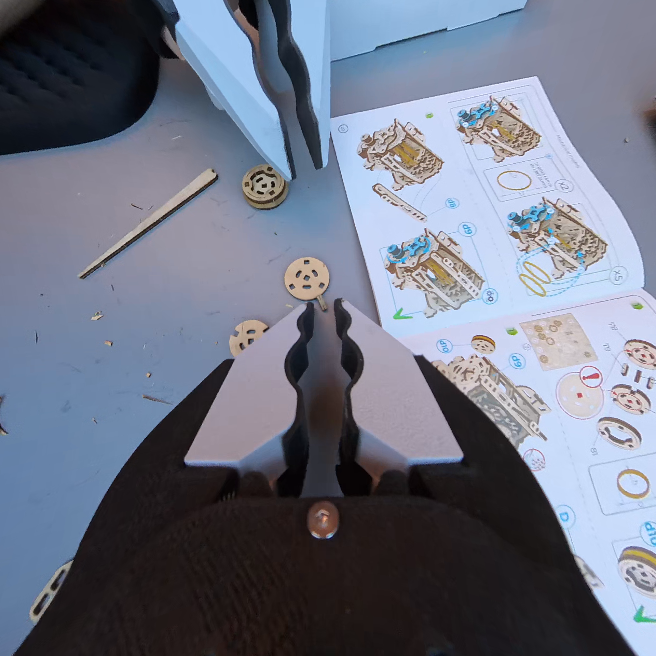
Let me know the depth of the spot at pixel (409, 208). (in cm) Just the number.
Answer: 16.4
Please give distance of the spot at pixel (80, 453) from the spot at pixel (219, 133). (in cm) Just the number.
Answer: 20.9
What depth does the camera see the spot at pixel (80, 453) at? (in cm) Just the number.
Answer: 14.4
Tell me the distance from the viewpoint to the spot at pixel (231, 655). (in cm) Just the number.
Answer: 3.7
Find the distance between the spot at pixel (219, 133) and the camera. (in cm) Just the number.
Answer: 18.6
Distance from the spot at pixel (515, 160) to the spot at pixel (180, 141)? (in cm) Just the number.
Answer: 21.7
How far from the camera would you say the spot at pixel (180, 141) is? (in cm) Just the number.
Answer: 18.6
